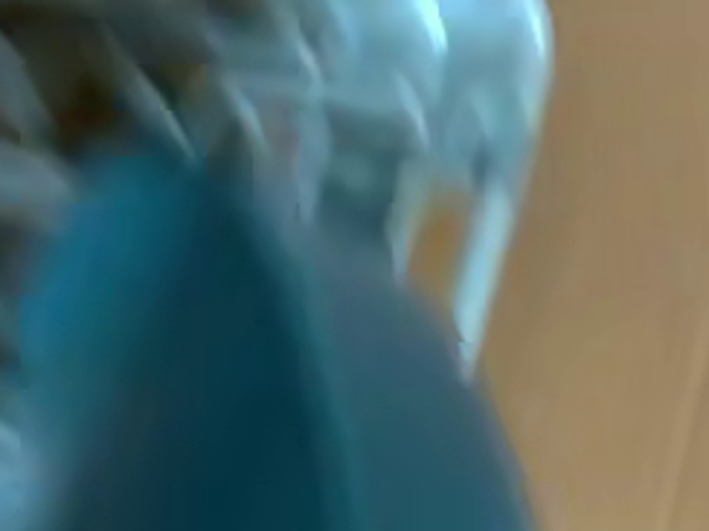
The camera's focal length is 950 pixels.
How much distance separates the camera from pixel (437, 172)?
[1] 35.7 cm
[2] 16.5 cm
[1] 35.7 cm

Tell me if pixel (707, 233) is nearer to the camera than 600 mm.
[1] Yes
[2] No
[1] Yes

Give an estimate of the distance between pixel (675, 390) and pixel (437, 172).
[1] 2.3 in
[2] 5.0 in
[2] 5.0 in

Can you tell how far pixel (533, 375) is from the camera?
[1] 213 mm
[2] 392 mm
[2] 392 mm

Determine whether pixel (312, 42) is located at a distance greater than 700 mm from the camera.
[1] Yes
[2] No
[2] No

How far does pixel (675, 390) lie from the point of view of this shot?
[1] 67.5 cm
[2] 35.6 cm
[2] 35.6 cm

